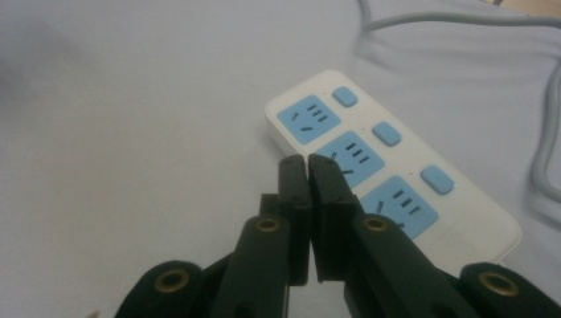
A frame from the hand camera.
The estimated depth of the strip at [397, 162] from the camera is 179 millimeters.
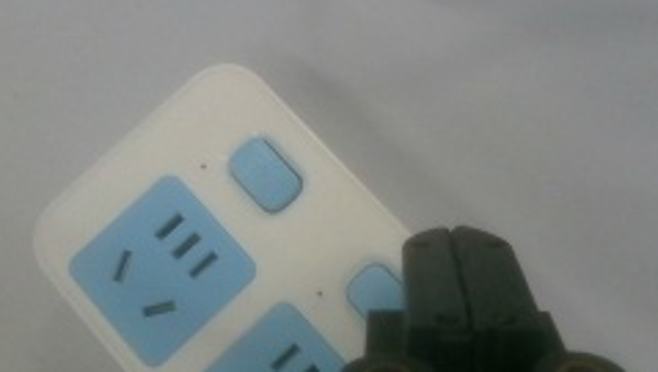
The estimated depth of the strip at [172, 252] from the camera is 146 millimeters.
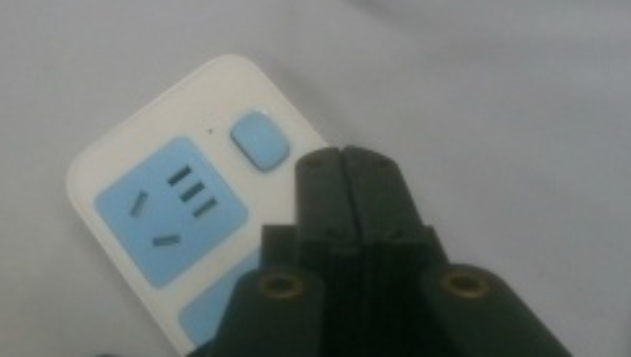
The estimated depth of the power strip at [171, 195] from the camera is 164 millimeters.
